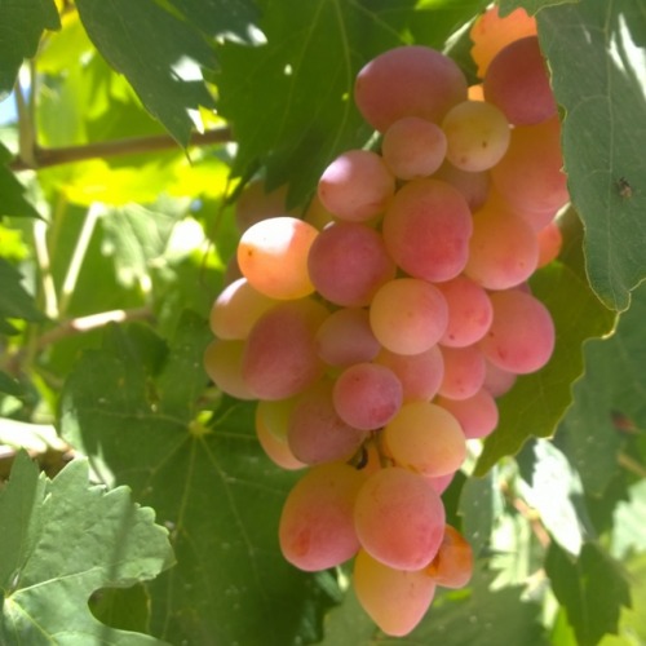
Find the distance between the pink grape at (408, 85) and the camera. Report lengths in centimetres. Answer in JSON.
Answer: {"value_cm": 45.6}
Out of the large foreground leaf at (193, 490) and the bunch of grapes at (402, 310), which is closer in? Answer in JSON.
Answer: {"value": "bunch of grapes"}
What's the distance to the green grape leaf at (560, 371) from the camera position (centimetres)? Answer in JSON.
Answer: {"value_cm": 48.3}
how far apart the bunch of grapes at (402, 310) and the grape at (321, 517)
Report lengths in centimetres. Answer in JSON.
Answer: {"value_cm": 5.7}
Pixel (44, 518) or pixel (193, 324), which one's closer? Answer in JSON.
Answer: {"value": "pixel (44, 518)"}
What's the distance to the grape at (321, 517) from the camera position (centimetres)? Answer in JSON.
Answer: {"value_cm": 43.9}
